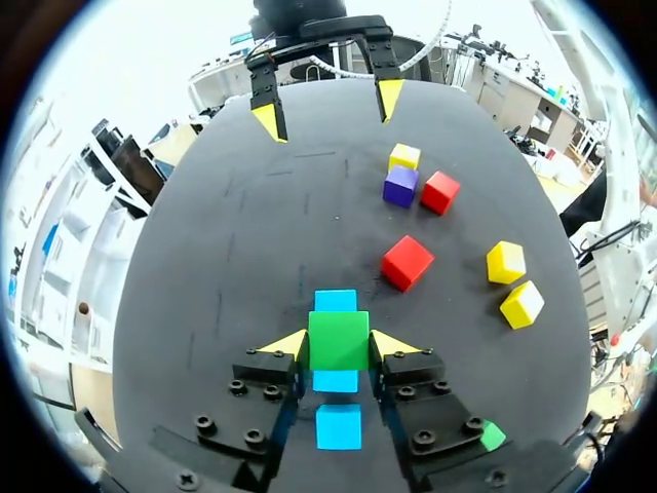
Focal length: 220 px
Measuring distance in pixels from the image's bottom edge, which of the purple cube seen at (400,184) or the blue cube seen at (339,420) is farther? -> The purple cube.
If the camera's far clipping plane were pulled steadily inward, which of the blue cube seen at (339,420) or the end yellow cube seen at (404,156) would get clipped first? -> The end yellow cube.
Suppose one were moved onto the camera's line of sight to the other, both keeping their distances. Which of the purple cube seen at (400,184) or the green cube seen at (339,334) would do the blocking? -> The green cube.
